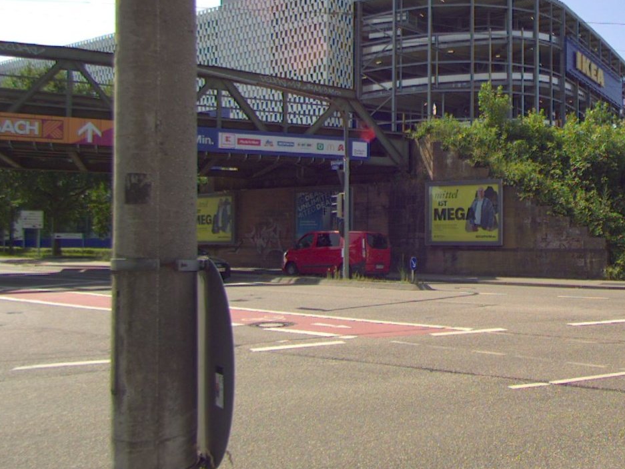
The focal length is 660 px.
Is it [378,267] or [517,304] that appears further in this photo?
[378,267]

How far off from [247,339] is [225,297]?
24.8 ft

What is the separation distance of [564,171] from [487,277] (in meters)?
7.61

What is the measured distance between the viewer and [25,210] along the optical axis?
57.7m

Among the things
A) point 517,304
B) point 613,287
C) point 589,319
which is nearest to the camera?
point 589,319

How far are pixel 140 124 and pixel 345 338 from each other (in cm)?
876

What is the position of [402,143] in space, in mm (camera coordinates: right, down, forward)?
(4443, -4329, 32184)

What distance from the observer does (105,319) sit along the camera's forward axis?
533 inches

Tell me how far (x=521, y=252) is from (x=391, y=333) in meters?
18.2

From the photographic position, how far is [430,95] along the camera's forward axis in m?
75.9

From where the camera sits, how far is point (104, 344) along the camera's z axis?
10.6 metres

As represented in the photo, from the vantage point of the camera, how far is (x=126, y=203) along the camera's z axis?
74.1 inches

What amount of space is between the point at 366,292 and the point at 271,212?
18.9m

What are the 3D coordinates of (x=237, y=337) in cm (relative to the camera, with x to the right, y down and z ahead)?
(-113, 157, 1087)

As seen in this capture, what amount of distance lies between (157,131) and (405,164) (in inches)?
1220

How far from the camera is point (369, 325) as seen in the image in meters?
11.6

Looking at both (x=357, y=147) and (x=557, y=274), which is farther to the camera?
(x=357, y=147)

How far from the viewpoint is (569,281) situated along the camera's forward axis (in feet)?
74.9

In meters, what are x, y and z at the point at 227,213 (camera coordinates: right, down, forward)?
(-4.65, -1.16, 38.86)

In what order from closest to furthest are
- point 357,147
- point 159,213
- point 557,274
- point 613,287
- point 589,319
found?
point 159,213 → point 589,319 → point 613,287 → point 557,274 → point 357,147

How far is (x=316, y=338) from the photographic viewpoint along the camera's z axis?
10298 mm

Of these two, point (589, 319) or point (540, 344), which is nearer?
point (540, 344)

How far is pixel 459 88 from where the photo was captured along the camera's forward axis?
239 ft
